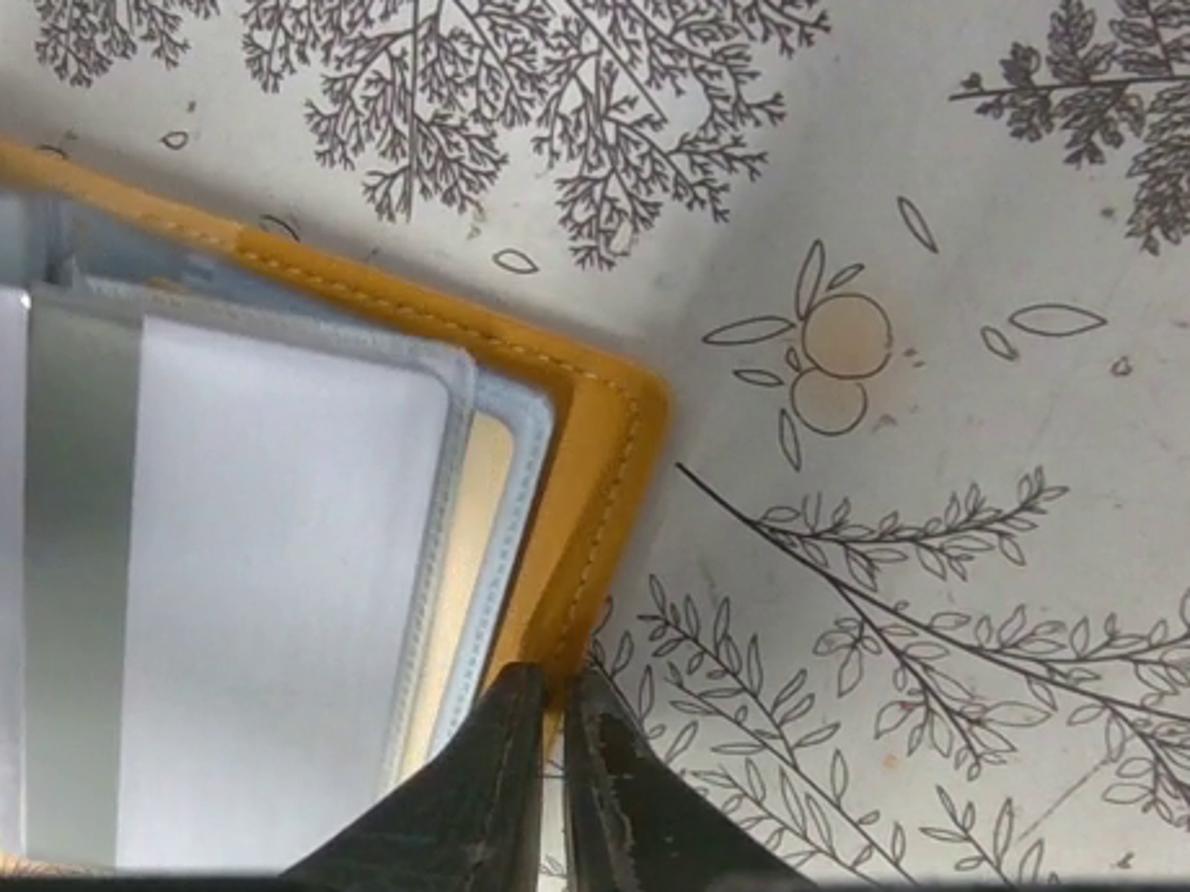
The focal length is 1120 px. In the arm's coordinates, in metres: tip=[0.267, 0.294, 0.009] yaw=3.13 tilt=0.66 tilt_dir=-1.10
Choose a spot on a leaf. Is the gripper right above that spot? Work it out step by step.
Leaf: at (1054, 321)
Where the gripper would land: (563, 681)
Offset right in the picture ≈ 0.056 m
Offset up in the picture ≈ 0.051 m
Picture right, in the arm's axes = (cos(yaw), sin(yaw)) = (cos(3.13), sin(3.13)) = (-1.000, 0.012)
Picture up, in the arm's axes = (-sin(yaw), cos(yaw)) = (-0.012, -1.000)
Move = offset right * picture right + offset up * picture up = 0.056 * (-1.000, 0.012) + 0.051 * (-0.012, -1.000) = (-0.057, -0.050) m
Goal = tip + move = (0.267, 0.294) + (-0.057, -0.050) = (0.210, 0.244) m
Distance to move = sqrt((-0.057)^2 + (-0.050)^2) = 0.076 m
Lined up (within 0.02 m)? 0.076 >= 0.02, so no
